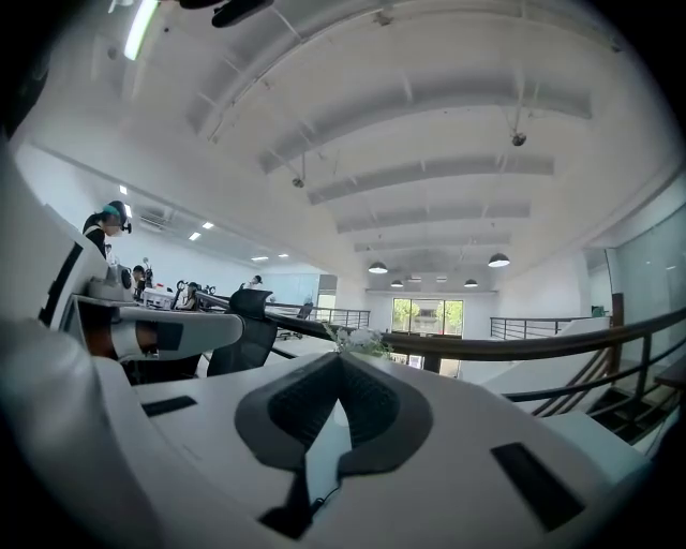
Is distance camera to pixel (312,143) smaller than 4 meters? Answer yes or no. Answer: yes
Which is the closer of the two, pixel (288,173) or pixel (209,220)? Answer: pixel (209,220)
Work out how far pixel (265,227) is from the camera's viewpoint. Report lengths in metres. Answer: around 3.48 meters
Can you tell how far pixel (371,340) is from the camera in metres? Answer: around 0.46 meters
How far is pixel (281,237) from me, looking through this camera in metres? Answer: around 3.89 meters
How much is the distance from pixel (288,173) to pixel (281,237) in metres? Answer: around 1.55 meters
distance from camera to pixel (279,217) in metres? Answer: around 3.69 meters
